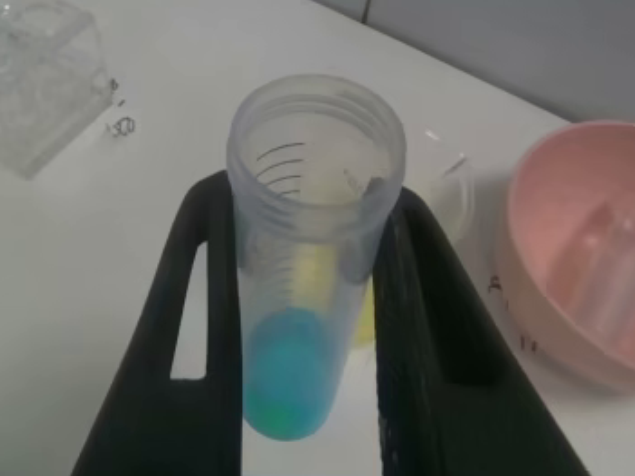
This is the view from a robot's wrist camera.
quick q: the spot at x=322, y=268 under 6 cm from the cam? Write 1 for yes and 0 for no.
0
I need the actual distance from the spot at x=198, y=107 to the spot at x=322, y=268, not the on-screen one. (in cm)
roughly 32 cm
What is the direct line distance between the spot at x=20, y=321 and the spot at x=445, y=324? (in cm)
The distance is about 28 cm.
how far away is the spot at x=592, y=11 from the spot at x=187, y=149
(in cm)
Around 27 cm.
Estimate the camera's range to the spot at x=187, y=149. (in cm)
Approximately 38 cm.
